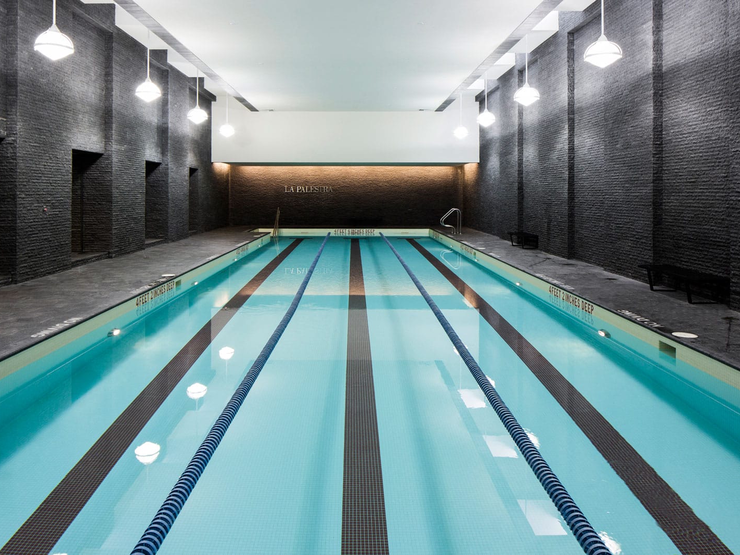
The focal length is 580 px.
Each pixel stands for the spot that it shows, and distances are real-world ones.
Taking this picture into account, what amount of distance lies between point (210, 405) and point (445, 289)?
472cm

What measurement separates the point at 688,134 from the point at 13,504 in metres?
6.82

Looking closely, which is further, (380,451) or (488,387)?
(488,387)

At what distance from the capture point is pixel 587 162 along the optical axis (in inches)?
352

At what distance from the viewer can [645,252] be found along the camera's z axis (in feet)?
23.6

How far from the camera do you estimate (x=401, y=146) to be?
15.7 meters

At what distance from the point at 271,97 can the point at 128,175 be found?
4.34m

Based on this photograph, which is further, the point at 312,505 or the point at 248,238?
the point at 248,238

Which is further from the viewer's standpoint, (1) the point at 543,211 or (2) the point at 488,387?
(1) the point at 543,211

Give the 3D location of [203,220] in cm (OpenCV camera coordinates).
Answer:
(-434, -148, 1502)

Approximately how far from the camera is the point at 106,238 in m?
9.18

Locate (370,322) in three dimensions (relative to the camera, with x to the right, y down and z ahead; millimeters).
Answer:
(-1, 459, 5884)

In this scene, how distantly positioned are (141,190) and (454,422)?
8.73m

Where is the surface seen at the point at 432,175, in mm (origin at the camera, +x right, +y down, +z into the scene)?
(1916, -3128, 17726)

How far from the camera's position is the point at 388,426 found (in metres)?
3.35

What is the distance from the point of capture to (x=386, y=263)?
10406 millimetres

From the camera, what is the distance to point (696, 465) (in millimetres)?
2916

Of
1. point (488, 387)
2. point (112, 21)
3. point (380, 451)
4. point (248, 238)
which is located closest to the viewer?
point (380, 451)

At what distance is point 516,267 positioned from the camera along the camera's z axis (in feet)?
27.8

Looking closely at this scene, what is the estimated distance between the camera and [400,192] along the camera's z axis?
17708 mm

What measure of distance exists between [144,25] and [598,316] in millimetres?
7241

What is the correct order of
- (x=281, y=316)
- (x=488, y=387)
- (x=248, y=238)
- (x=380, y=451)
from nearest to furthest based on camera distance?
(x=380, y=451) → (x=488, y=387) → (x=281, y=316) → (x=248, y=238)

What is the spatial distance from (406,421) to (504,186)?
10902mm
